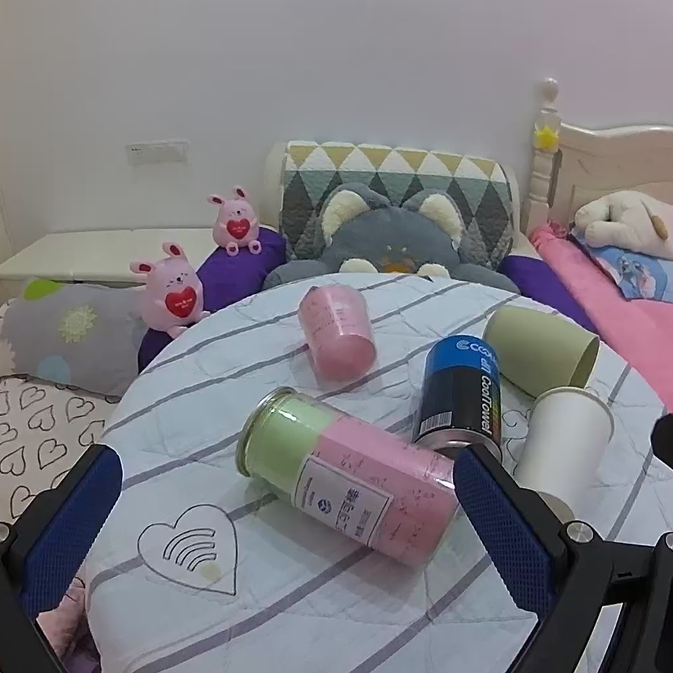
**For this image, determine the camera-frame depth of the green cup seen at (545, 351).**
~28.5 cm.

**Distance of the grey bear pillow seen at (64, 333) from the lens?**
~96.0 cm.

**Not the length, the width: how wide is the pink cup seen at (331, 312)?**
~5.6 cm.

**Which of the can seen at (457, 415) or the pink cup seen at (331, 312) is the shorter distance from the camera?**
The can.

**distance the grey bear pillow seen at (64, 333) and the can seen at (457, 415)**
~101.2 cm.

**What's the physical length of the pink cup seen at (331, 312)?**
~8.5 cm.

